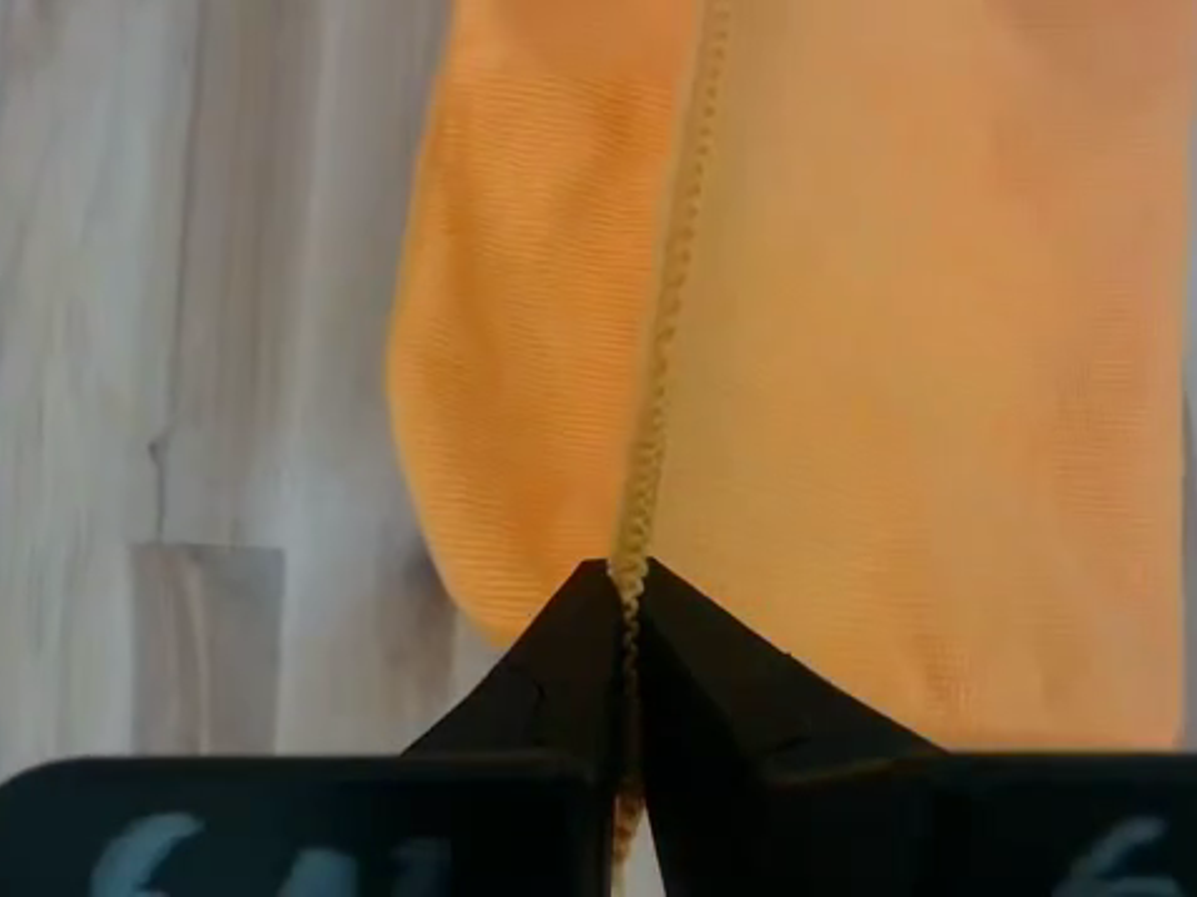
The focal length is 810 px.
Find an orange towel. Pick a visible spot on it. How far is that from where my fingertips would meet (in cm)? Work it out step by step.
Where the fingertips would meet: pixel (613, 595), depth ~ 11.0 cm
Orange towel: pixel (912, 434), depth ~ 19.7 cm
Ahead = object depth - fingertip depth = 19.7 - 11.0 = 8.7 cm
Right of the fingertips ~ 8.1 cm
Down from the fingertips ~ -2.4 cm
Distance = sqrt(ahead**2 + right**2 + down**2) = sqrt(8.7**2 + 8.1**2 + (-2.4)**2) = 12.1 cm
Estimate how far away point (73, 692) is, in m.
0.200
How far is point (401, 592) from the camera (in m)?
0.202
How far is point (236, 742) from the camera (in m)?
0.199
